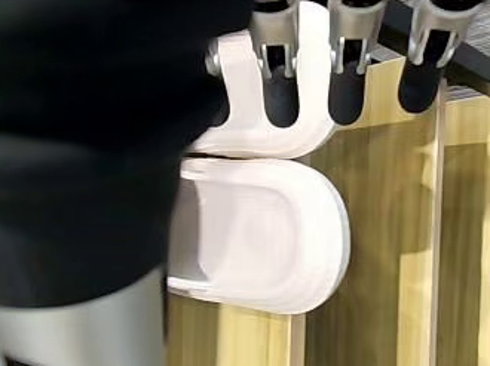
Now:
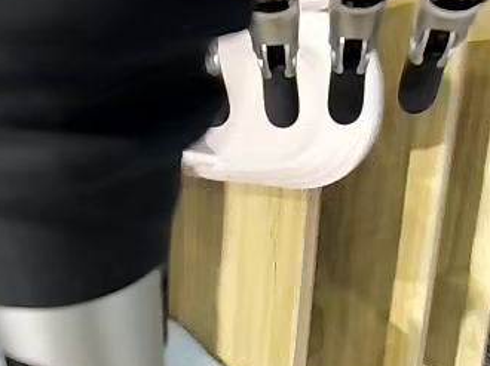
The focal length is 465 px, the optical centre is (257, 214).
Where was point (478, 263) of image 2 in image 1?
[486, 358]
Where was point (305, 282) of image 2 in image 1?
out of view
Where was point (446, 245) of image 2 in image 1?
[451, 341]
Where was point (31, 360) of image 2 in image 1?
on the gripper
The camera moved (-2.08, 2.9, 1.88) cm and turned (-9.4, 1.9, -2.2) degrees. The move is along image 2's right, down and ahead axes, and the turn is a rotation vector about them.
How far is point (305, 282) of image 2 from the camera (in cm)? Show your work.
Match in image 1: out of view, so can't triangulate
Depth ≈ 30.3 cm
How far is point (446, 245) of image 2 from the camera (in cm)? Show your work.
Match in image 1: (451, 341)
Lens distortion: small
With the camera's turn undone = (451, 341) rotated by (9.4, -1.9, 2.2) degrees = (424, 267)
Shift in x = 424 - 446 = -22 px
Pixels from centre = 424 - 257 = 167 px
Depth = (focal length × move right - pixels from centre × move ahead) / shift = (465 × (-2.08) - 167 × 1.88) / (-22) = (-967.2 - 313.96) / (-22) = -1281.16 / (-22) = 58.2 cm
